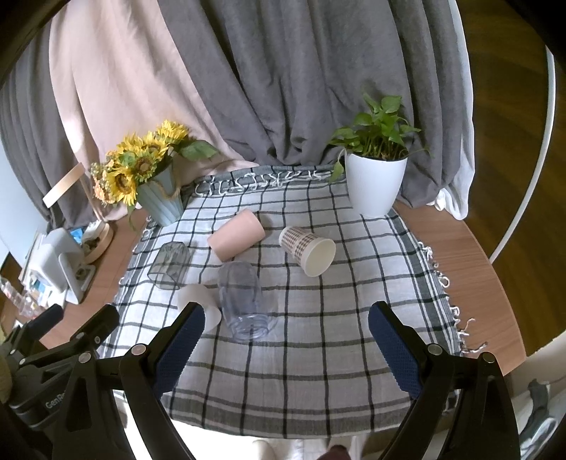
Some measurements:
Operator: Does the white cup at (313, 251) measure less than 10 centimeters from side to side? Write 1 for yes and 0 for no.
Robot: 1
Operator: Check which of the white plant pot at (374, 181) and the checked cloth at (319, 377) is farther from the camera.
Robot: white plant pot
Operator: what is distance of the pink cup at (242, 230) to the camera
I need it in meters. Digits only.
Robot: 0.423
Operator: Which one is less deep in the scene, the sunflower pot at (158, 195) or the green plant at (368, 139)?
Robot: green plant
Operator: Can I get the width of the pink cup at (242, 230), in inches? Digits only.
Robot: 2.6
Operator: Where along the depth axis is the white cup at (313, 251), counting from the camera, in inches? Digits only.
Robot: 14.0
